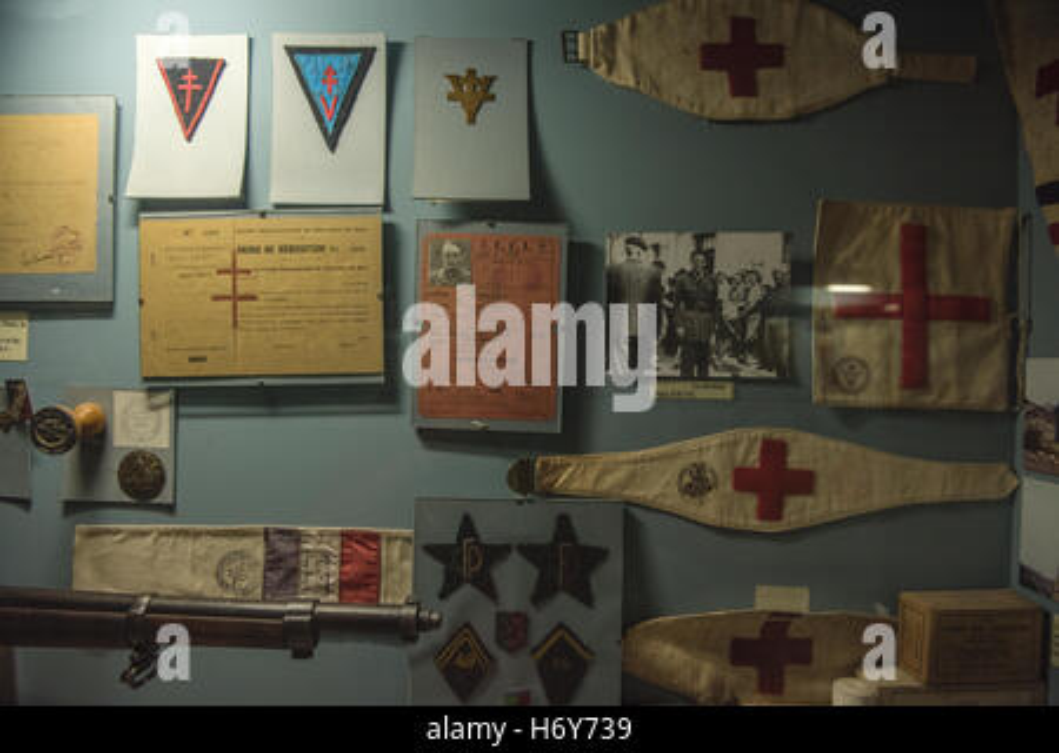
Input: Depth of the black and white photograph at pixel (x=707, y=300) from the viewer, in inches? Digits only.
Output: 23.5
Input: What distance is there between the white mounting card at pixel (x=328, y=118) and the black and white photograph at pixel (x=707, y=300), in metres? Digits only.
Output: 0.337
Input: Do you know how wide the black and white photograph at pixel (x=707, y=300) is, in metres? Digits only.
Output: 0.160
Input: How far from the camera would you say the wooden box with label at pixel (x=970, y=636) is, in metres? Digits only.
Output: 0.561
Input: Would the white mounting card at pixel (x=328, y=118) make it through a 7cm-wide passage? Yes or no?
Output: no
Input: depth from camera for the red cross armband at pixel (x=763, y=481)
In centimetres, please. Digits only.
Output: 59.9
